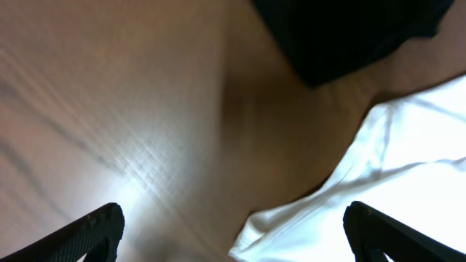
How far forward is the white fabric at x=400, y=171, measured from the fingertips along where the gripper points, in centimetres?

About 11.4 centimetres along the axis.

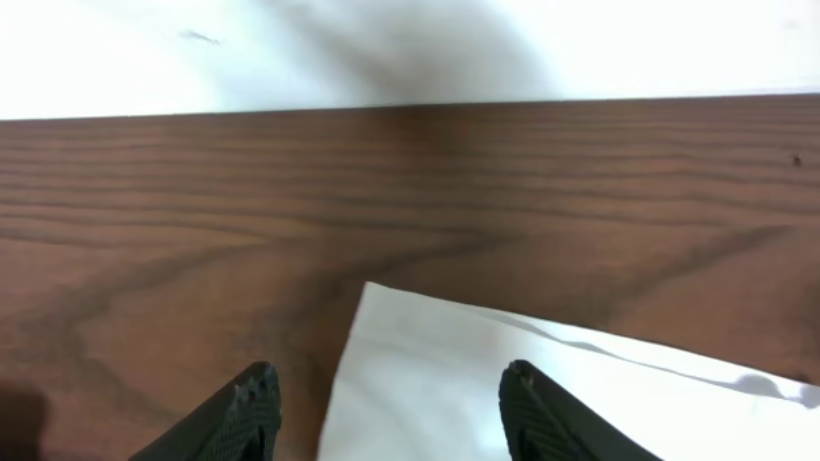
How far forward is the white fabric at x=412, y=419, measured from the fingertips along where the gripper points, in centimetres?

About 3.9 centimetres along the axis.

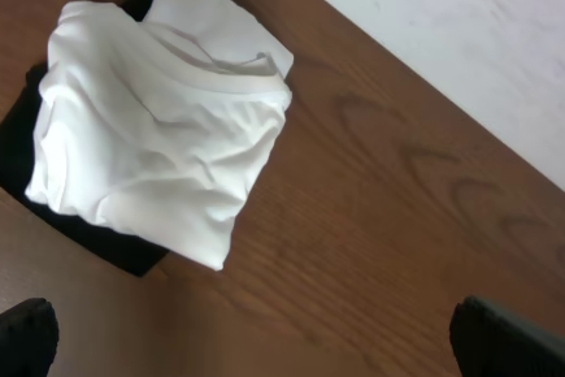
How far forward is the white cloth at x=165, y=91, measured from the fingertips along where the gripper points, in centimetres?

About 24.9 centimetres along the axis.

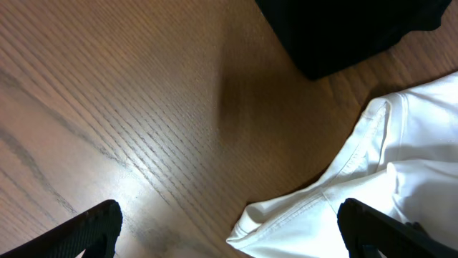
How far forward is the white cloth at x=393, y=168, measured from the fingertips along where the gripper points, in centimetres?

About 10.9 centimetres along the axis.

